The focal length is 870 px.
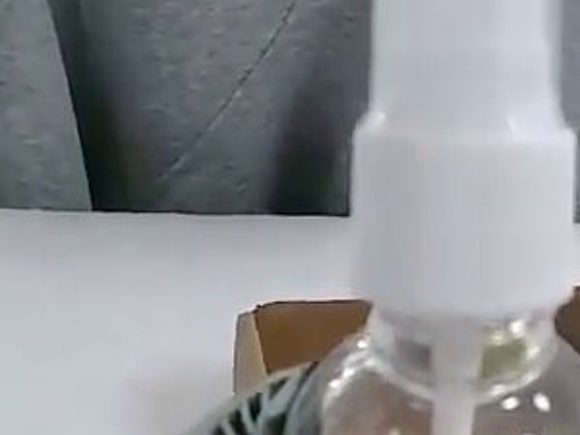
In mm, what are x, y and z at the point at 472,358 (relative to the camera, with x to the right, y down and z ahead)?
(19, 15, 88)

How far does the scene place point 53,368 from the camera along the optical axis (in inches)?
14.44

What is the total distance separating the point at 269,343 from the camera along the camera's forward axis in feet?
1.044

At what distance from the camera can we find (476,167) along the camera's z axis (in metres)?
0.081

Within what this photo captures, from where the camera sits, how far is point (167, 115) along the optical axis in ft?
1.543

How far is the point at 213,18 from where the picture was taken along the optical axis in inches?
17.23

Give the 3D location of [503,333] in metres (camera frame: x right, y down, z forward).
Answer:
(0.022, 0.012, 0.088)

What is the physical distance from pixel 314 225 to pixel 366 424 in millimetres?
371

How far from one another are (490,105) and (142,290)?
344mm

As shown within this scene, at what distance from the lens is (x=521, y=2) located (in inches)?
3.18

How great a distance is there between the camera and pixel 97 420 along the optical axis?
343 millimetres

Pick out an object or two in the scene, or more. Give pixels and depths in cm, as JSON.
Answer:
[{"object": "grey chair", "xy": [87, 33], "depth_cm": 45.7}]

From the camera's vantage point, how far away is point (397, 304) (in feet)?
0.279

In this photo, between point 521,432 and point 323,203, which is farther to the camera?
point 323,203

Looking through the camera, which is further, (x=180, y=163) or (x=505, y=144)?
(x=180, y=163)

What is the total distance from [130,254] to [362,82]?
0.472 feet

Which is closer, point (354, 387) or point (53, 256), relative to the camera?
point (354, 387)

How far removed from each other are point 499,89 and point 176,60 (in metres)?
0.385
